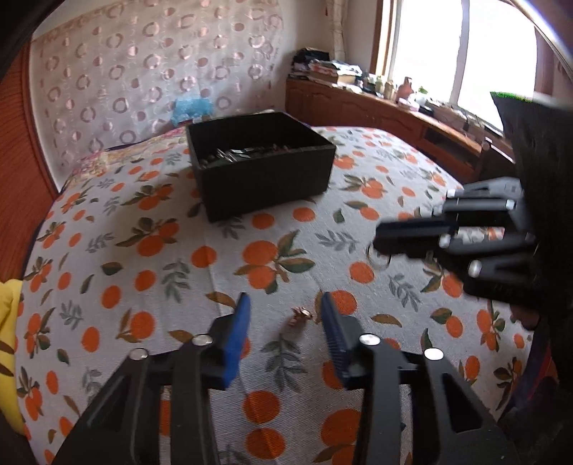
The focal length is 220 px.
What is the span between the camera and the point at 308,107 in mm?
1756

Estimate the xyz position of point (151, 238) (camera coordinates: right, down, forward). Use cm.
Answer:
(-12.1, -0.5, 17.3)

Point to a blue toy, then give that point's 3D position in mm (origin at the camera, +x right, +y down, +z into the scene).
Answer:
(191, 107), at (-840, -1210, 1548)

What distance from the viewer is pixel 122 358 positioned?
0.102 meters

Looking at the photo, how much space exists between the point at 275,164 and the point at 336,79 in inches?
69.57

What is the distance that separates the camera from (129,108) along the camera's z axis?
4.102ft

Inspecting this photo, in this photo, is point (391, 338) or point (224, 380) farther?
point (391, 338)

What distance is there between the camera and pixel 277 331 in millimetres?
132

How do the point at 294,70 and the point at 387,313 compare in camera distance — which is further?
the point at 294,70

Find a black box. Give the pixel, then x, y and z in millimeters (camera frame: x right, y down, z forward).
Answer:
(257, 162), at (-23, -64, 165)

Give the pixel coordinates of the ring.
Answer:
(379, 255)

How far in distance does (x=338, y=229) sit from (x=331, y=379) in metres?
0.129

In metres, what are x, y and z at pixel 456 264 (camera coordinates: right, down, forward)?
(0.090, 0.011, 0.091)

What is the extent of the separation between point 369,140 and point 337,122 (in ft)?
4.722

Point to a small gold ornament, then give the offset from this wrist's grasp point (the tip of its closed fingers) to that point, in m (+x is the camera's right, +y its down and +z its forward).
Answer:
[301, 315], offset (0.010, 0.011, 0.005)

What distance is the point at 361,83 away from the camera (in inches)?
55.52

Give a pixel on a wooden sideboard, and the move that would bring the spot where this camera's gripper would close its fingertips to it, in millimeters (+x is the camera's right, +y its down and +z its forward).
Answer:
(394, 117), offset (689, -837, 987)

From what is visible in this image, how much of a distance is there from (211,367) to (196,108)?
2.091m

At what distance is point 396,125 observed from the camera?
112.2 cm

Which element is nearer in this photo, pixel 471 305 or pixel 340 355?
pixel 340 355

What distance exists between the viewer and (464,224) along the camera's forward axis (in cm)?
11.7

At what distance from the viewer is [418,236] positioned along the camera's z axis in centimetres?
11.5

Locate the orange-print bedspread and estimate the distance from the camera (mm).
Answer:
[149,258], 158 mm
